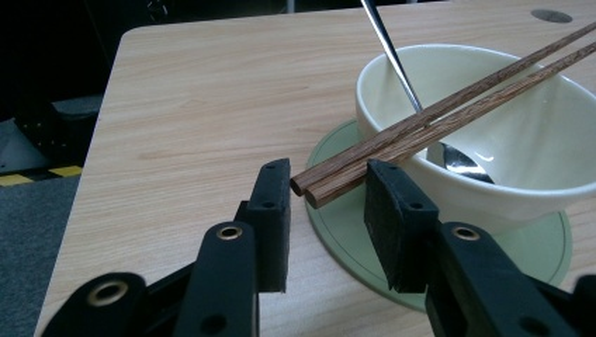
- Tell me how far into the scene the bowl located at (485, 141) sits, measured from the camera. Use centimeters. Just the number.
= 20.0
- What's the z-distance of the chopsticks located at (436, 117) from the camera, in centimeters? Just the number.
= 13.1
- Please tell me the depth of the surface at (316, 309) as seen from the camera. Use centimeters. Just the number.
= 14.7
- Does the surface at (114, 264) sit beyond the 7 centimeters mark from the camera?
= Yes
